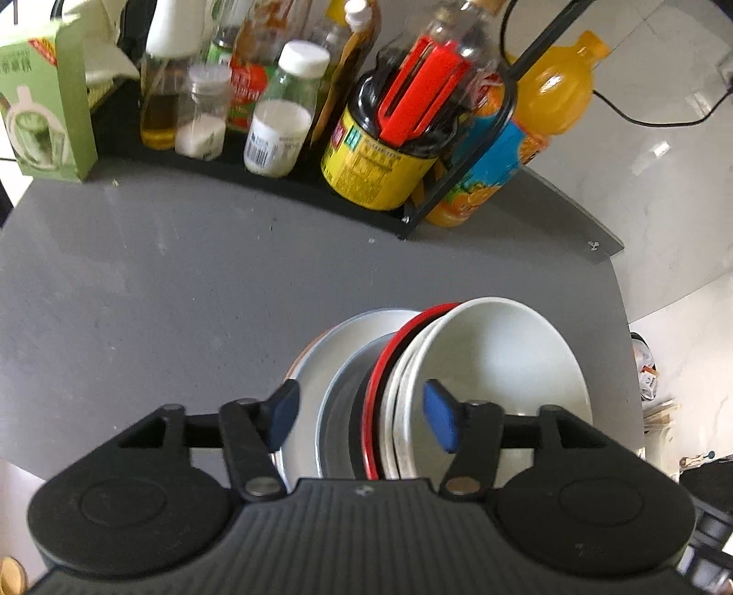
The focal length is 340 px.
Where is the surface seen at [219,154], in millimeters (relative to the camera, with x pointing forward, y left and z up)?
(292, 143, 150)

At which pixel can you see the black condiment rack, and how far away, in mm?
(284, 182), 301 mm

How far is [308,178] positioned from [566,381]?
0.961 ft

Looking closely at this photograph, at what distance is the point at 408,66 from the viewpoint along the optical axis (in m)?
0.21

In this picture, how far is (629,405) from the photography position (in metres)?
0.48

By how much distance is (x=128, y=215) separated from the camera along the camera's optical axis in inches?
9.55

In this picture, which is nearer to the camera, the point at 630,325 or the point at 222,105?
the point at 222,105

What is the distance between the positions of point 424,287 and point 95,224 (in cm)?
32.9

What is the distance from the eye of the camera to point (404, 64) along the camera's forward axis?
208 millimetres

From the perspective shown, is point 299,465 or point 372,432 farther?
point 299,465

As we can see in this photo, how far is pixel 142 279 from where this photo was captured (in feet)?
0.76

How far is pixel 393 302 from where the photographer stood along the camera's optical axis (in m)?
0.33

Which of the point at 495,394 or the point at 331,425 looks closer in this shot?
the point at 331,425

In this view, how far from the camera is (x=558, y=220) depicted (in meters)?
0.57

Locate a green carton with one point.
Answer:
(44,105)

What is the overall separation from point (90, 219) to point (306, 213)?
21.2 centimetres

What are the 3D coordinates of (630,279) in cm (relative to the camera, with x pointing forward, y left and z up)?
(76.2, -76.8, 7.4)

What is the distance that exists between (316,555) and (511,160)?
0.34 m

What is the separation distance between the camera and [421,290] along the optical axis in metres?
0.35
